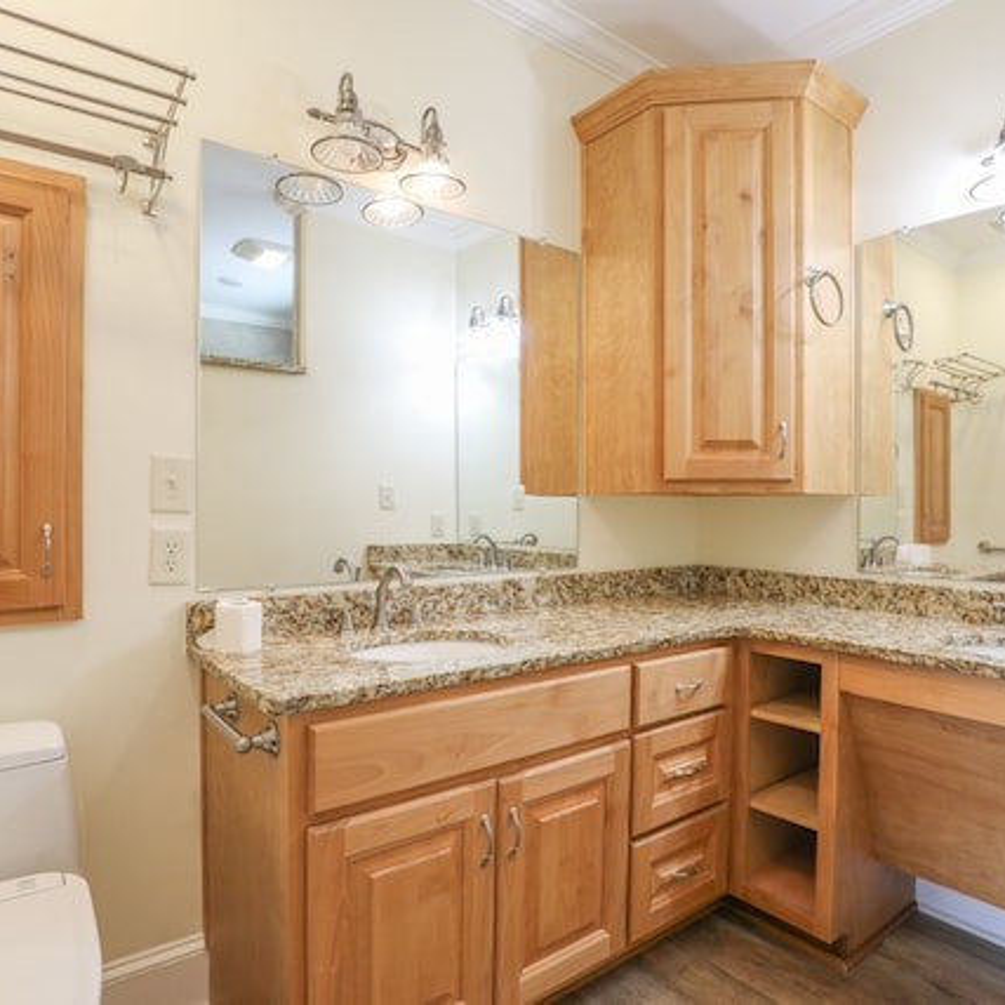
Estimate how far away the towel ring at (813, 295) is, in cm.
202.3
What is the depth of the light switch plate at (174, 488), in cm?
155.8
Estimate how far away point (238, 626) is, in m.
1.473
